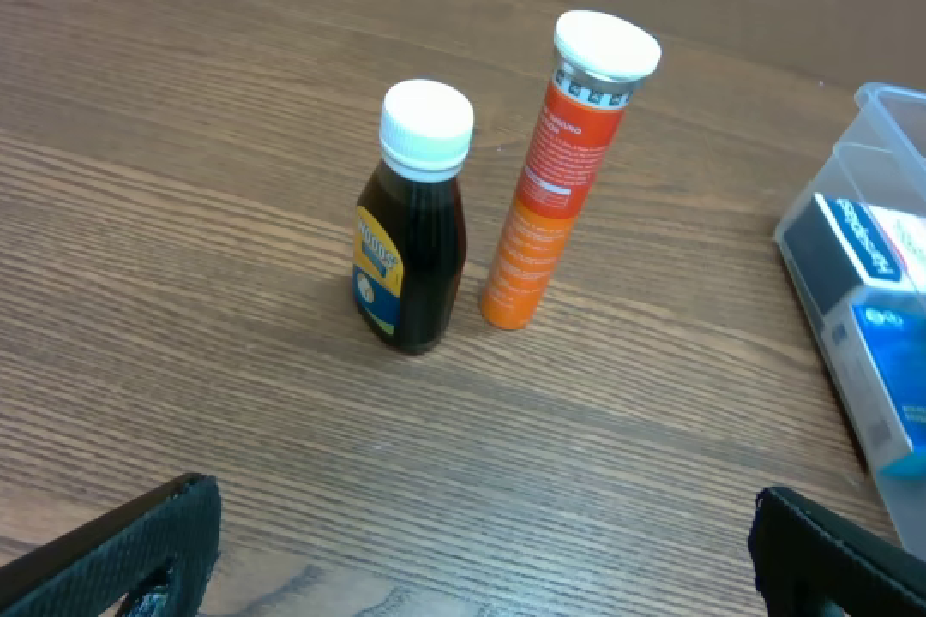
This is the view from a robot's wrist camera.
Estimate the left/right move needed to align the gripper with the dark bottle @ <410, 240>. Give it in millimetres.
26 mm left
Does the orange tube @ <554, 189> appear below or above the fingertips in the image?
Above
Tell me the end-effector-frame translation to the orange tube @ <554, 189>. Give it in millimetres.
27 mm right, 22 mm up, 133 mm forward
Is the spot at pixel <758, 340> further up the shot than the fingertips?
Yes
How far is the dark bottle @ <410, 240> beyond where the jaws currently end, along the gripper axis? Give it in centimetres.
12.1 cm
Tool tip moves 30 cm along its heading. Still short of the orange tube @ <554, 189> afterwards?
No
